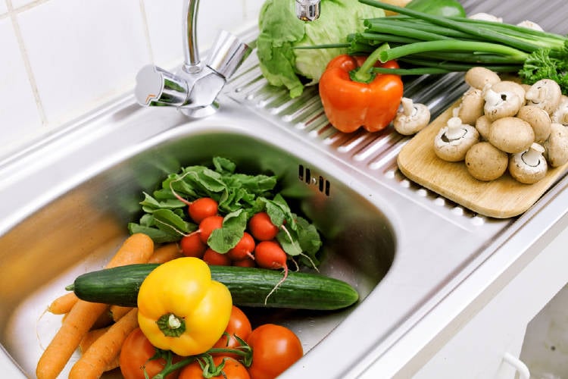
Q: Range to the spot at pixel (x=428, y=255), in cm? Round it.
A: The z-distance from the camera to the spot at pixel (x=428, y=255) is 102 cm.
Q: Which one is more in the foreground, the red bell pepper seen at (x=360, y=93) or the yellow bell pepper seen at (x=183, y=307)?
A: Between the red bell pepper seen at (x=360, y=93) and the yellow bell pepper seen at (x=183, y=307), the one that comes first in depth is the yellow bell pepper.
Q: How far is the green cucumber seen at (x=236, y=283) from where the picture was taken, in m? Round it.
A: The green cucumber seen at (x=236, y=283) is at a depth of 1.03 m.
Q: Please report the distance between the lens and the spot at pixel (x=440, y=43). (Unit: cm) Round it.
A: The distance between the lens and the spot at pixel (x=440, y=43) is 113 cm.
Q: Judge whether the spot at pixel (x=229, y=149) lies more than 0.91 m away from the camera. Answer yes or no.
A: yes
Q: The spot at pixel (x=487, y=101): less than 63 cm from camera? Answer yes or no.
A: no
